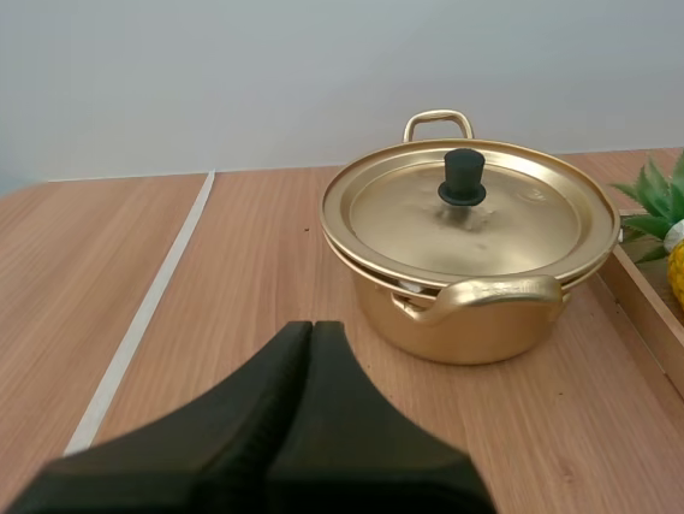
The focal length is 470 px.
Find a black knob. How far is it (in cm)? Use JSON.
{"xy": [464, 189], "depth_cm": 26.6}
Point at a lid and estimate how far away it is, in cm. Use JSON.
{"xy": [440, 212], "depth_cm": 26.6}
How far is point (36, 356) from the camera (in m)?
0.290
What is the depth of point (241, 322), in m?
0.307
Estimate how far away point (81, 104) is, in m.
0.444
